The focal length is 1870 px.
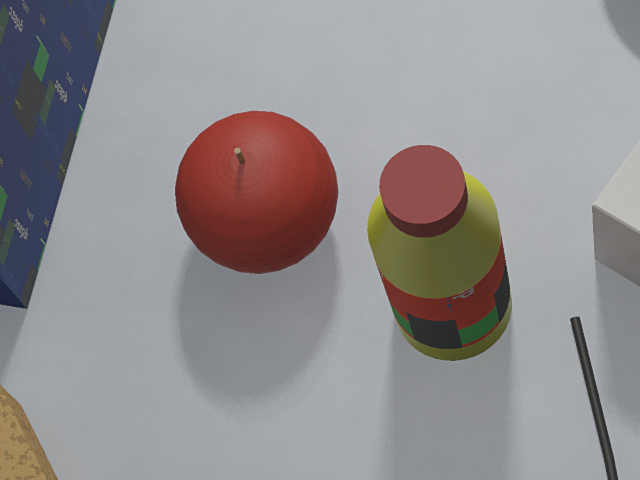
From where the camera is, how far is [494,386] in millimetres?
748

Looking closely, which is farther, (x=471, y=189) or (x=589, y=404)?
(x=589, y=404)

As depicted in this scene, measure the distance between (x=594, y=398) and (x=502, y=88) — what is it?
14.4 centimetres

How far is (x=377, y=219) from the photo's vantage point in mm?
677

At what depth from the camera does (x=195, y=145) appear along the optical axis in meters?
0.749

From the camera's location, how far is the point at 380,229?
2.212 ft

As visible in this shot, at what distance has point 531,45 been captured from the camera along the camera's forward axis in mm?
802

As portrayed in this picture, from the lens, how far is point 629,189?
27.88 inches

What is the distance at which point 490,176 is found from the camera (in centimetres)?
78.2

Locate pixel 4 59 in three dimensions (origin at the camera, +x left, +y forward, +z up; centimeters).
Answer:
(12.3, 72.9, 7.0)

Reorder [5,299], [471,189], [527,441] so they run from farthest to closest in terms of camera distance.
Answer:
1. [5,299]
2. [527,441]
3. [471,189]

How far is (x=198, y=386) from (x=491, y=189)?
0.481 ft

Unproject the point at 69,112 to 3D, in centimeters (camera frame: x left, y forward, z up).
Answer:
(10.8, 80.5, 5.5)

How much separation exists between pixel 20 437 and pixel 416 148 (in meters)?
0.204

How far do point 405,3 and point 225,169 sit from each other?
0.446 feet

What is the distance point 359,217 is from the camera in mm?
784

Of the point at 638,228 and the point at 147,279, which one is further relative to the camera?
the point at 147,279
